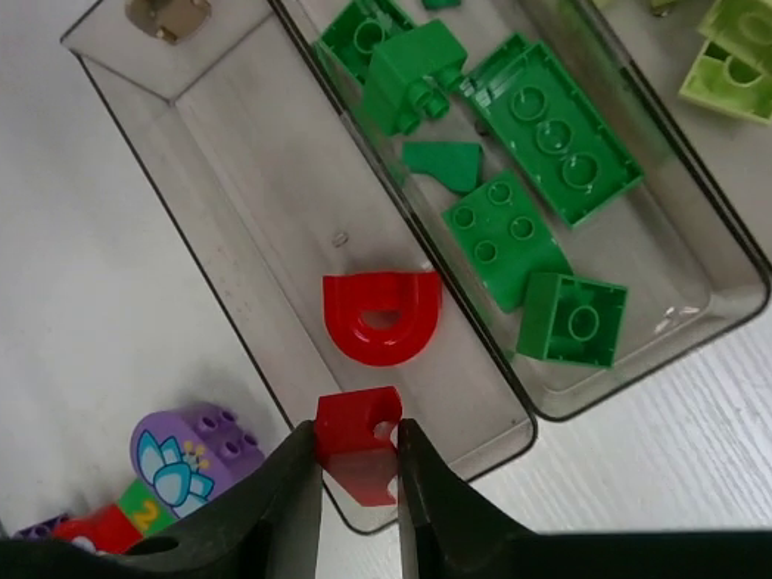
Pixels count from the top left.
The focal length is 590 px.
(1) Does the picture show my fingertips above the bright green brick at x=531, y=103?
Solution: no
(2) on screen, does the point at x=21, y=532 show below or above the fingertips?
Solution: below
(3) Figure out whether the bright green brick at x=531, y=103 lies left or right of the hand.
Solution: right
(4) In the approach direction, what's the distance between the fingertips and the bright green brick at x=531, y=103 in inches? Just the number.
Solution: 5.1
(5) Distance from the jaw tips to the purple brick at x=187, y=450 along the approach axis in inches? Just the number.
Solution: 2.2
